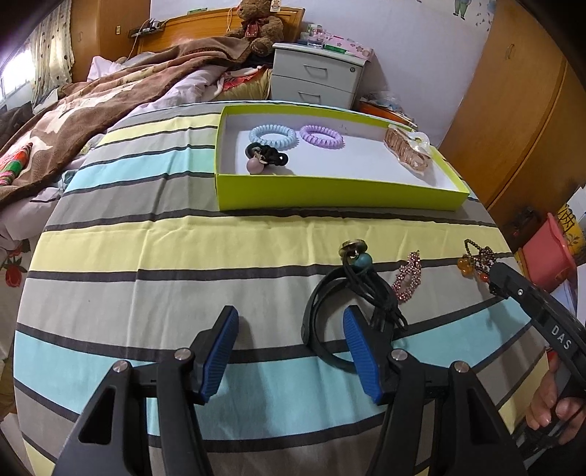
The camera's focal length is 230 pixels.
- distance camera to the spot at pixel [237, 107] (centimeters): 22.3
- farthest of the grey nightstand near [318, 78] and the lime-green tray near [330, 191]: grey nightstand
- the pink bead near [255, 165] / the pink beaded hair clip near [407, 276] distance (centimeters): 15.5
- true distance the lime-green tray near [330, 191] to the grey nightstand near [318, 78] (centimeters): 92.6
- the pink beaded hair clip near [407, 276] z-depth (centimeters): 15.5
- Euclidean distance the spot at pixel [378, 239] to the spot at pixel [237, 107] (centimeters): 21.5
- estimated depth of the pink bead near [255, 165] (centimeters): 18.4
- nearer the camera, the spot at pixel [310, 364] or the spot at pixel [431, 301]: spot at pixel [310, 364]
